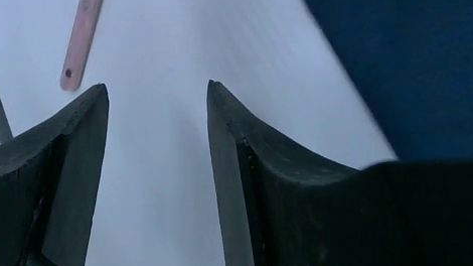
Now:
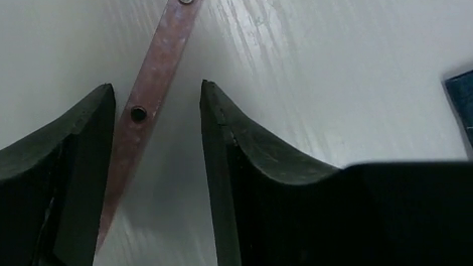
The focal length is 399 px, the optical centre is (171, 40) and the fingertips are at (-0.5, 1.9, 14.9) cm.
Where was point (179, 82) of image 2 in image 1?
[102, 18]
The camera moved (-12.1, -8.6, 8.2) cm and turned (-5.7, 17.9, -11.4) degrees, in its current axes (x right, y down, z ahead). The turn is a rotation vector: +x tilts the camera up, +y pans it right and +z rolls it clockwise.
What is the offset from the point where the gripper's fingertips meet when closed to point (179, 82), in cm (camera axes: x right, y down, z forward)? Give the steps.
In image 1: (102, 18)
Lens distortion: small
With the camera's turn undone = (102, 18) rotated by (5.7, -17.9, 11.4) degrees = (-29, -55)
Shift in x = -29 − 179 = -208 px
Pixels from centre = -29 − 171 = -200 px
Depth = (focal length × move right − pixels from centre × move ahead) ÷ shift = (399 × (-12.1) − (-200) × 8.2) ÷ (-208) = (-4827.9 − (-1640)) ÷ (-208) = -3187.9 ÷ (-208) = 15.3 cm
Right of the camera = (x − centre x) × depth ÷ focal length = (179 − 171) × 15.3 ÷ 399 = 0.3 cm
Down from the camera = (y − centre y) × depth ÷ focal length = (82 − 40) × 15.3 ÷ 399 = 1.6 cm
Offset = (right, down, depth) − fingertips = (0.3, 1.6, 15.3) − (-0.5, 1.9, 14.9) = (0.8, -0.3, 0.4) cm
If I closed now, would that point be between the fingertips? yes
